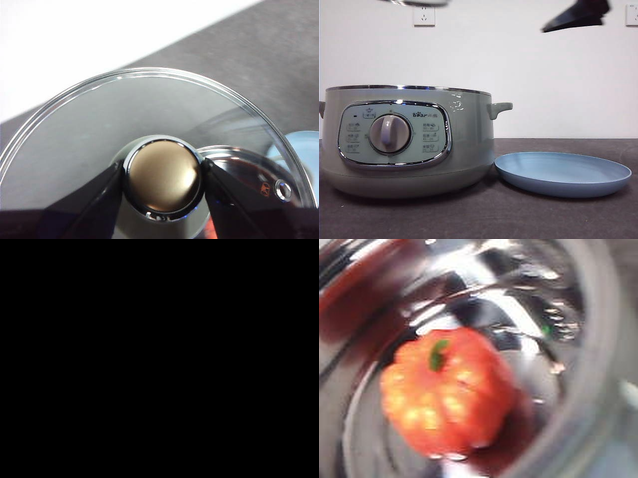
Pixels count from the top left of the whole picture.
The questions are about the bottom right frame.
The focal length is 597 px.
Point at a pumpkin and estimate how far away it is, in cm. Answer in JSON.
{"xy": [448, 393], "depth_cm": 34.5}
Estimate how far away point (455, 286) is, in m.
0.429
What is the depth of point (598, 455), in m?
0.278
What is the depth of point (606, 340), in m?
0.283
